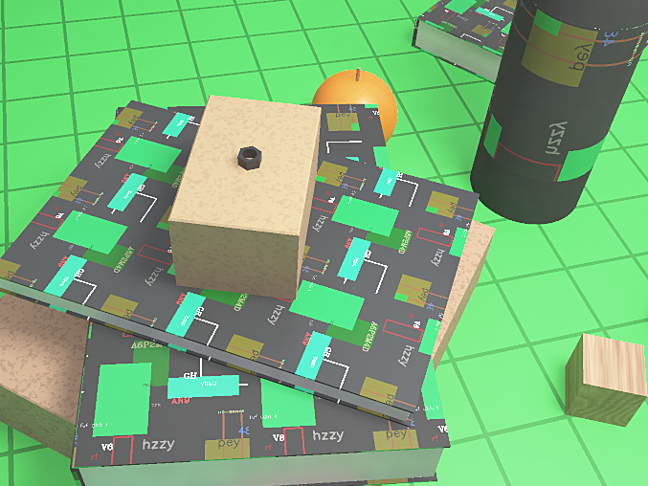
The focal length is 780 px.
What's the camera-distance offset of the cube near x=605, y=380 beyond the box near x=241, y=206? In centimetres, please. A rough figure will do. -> 8
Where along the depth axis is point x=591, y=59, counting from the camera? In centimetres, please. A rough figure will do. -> 43
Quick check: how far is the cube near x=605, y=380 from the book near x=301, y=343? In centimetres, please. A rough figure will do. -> 17
